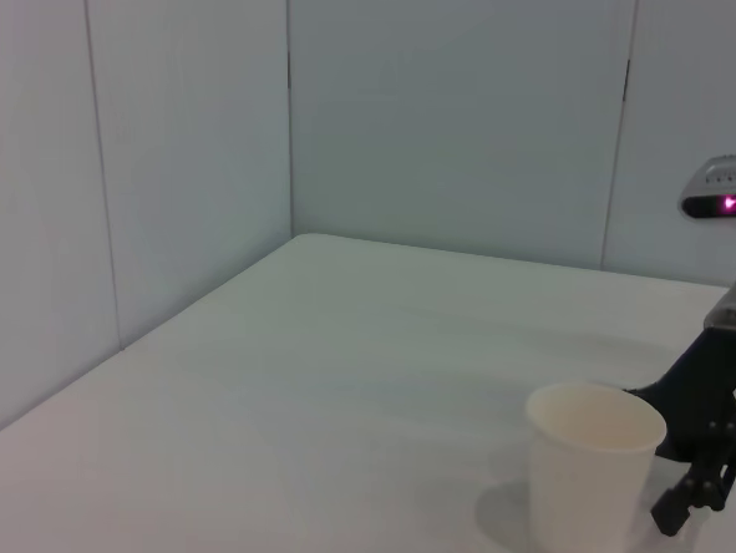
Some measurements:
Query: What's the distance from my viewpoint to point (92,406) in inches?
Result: 22.3
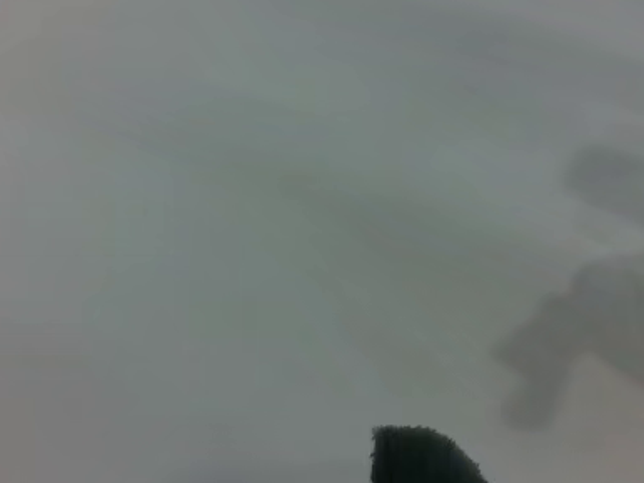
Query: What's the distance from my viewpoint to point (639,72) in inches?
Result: 21.7
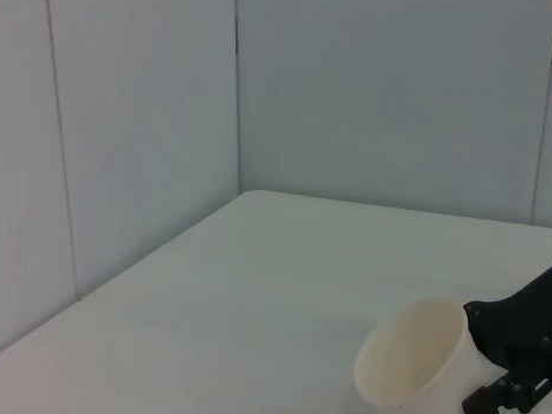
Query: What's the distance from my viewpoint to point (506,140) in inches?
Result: 34.0
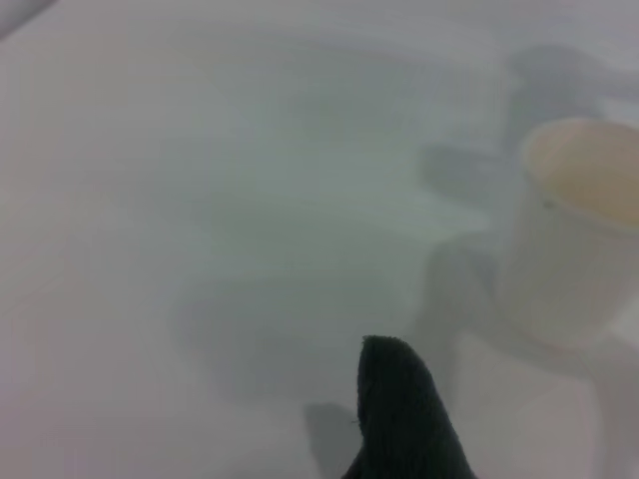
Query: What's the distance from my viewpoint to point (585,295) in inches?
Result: 9.7
